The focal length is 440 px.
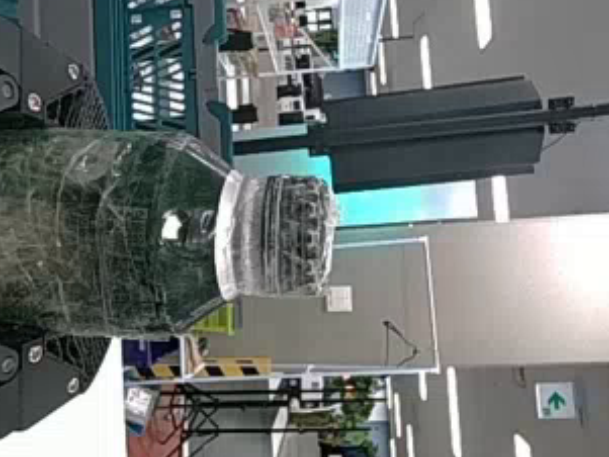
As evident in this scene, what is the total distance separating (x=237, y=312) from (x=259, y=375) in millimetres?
359

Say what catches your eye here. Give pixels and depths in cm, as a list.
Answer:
- crate [160,63]: 56.3 cm

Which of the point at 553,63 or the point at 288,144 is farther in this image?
the point at 553,63

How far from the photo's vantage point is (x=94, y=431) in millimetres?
626

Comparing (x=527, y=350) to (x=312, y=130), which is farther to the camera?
(x=527, y=350)

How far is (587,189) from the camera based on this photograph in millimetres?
2711

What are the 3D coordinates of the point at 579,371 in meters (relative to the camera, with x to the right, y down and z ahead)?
(1.683, 0.877, 2.811)

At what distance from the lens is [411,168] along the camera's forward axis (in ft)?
5.118

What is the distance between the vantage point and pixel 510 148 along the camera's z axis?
59.78 inches

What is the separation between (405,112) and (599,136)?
5.702 feet

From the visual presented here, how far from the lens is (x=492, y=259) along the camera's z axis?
214.5cm

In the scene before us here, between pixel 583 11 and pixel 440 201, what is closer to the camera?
pixel 440 201

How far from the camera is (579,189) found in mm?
2783

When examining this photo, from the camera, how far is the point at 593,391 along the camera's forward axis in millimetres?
2666

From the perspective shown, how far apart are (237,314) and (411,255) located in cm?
89.4

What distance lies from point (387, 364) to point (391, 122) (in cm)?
119.8

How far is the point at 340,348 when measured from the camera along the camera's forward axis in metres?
2.186

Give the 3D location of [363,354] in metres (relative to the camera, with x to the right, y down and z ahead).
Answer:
(0.282, 0.619, 2.177)
